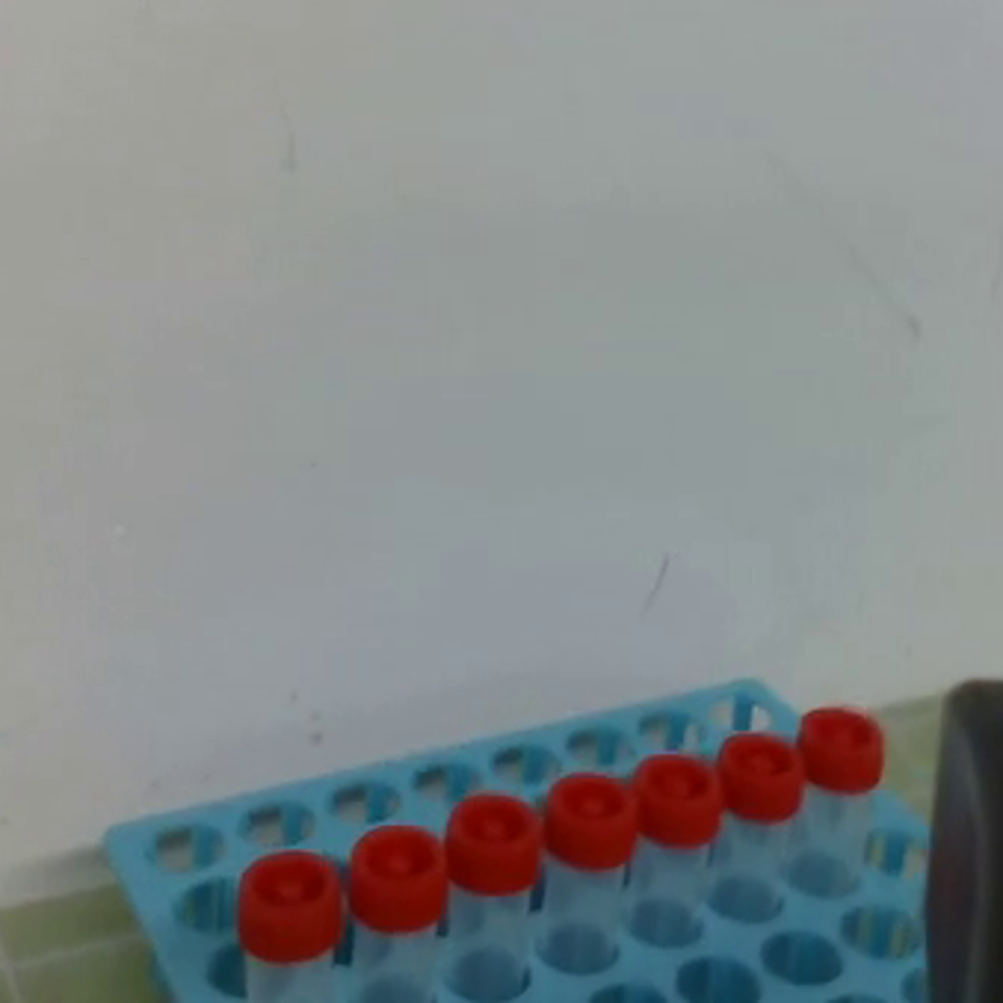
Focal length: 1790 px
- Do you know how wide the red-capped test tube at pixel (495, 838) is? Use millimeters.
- 25 millimeters
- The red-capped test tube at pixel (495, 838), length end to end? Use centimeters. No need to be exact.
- 7 centimeters
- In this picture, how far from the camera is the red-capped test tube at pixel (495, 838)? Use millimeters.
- 567 millimeters
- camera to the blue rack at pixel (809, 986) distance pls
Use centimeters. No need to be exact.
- 60 centimeters
